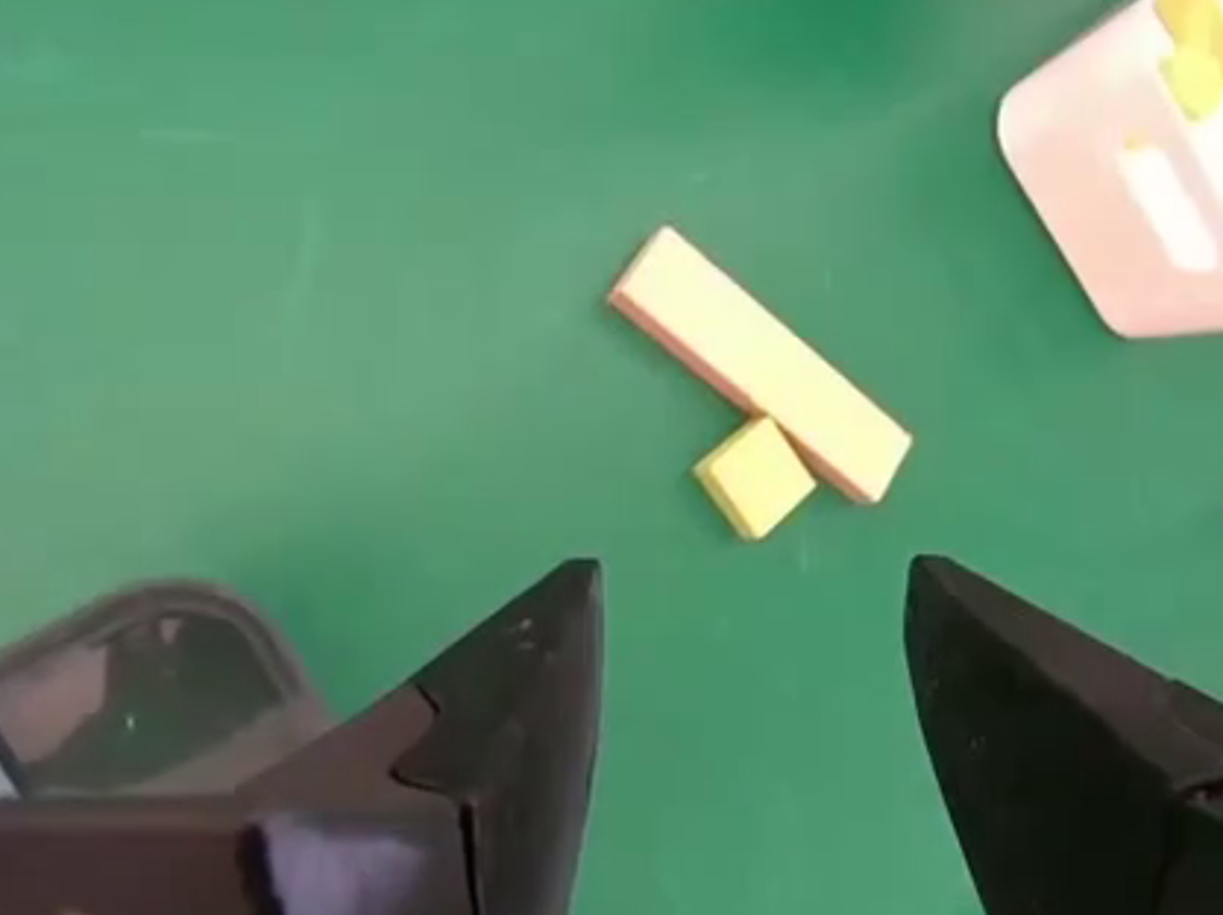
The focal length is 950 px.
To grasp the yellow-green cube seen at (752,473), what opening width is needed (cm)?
Roughly 3.3 centimeters.
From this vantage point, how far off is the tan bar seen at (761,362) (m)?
Somewhere near 0.326 meters.
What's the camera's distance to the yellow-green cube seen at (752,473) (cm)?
About 32.3 centimeters from the camera.
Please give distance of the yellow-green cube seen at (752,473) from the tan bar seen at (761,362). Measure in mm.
About 38 millimeters.
